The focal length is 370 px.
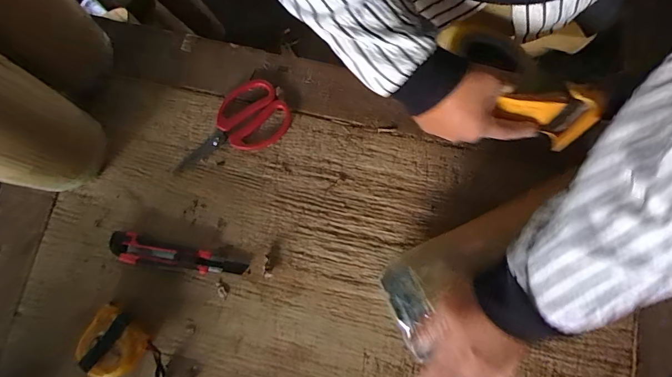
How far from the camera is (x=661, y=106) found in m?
0.233

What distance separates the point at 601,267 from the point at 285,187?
38.0 cm

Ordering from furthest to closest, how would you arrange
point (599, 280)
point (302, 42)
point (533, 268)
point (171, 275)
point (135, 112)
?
point (302, 42), point (135, 112), point (171, 275), point (533, 268), point (599, 280)

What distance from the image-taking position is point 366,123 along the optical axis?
544 millimetres

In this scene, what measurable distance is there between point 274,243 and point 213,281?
0.094 meters

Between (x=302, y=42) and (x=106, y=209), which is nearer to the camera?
(x=106, y=209)

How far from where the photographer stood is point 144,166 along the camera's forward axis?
52.2 centimetres

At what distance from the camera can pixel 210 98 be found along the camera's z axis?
549mm

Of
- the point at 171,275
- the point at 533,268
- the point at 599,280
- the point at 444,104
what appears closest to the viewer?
the point at 599,280

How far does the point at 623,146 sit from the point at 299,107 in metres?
0.400

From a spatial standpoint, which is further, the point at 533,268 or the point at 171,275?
the point at 171,275

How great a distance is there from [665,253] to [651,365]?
0.379 meters

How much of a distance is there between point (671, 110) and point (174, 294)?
1.741 ft

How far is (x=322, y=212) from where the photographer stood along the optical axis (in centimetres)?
52.1

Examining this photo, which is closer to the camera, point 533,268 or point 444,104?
point 533,268

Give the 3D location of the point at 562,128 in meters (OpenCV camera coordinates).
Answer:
(0.264, -0.070, 0.428)

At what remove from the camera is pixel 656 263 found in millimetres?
229

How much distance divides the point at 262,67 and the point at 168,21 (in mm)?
554

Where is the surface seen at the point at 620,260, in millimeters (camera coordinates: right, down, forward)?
(187, 48, 241)

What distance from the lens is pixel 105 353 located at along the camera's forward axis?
0.442m

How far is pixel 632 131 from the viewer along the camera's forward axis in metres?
0.244

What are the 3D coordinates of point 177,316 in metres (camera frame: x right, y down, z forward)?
(-0.210, 0.170, 0.486)

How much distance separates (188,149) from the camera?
531 millimetres
